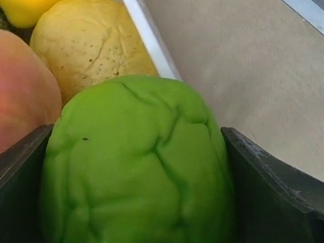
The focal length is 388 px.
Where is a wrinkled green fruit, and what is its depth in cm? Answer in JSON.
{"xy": [136, 182], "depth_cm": 9.9}
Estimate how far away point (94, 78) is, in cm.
19.0
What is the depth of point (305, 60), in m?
0.229
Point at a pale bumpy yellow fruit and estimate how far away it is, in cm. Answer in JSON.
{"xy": [90, 39], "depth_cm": 19.6}
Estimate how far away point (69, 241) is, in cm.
10.0
